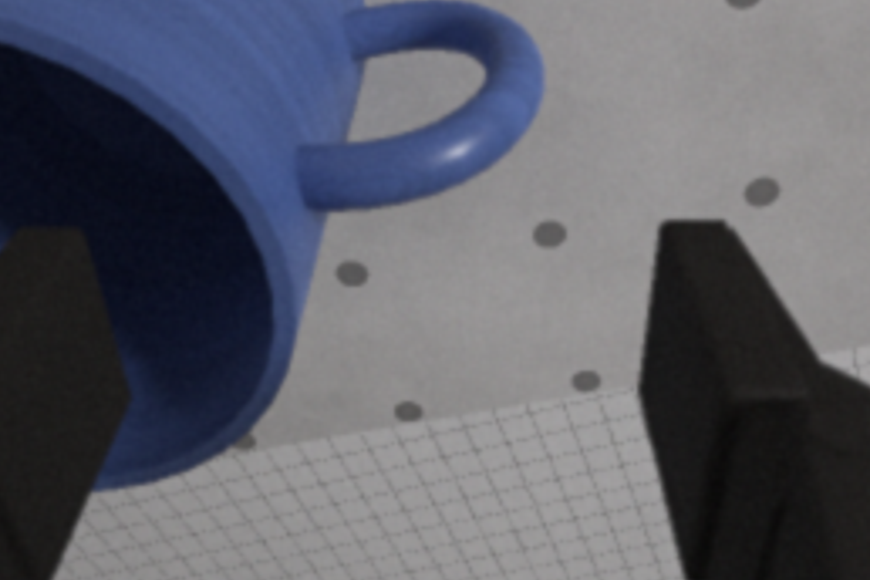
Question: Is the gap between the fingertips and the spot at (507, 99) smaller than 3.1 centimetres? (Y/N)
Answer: N.

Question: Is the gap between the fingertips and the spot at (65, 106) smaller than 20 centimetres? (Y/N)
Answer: Y.

